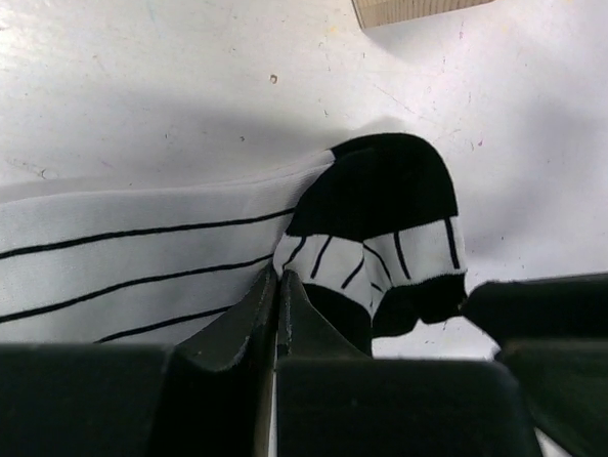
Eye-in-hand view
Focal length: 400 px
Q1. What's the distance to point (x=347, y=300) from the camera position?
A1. approx. 0.167 metres

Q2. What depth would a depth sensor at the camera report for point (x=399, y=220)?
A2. approx. 0.157 metres

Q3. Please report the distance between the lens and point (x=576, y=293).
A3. approx. 0.120 metres

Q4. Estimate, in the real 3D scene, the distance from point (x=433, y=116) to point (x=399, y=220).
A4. approx. 0.058 metres

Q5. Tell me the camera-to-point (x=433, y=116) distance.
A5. approx. 0.182 metres

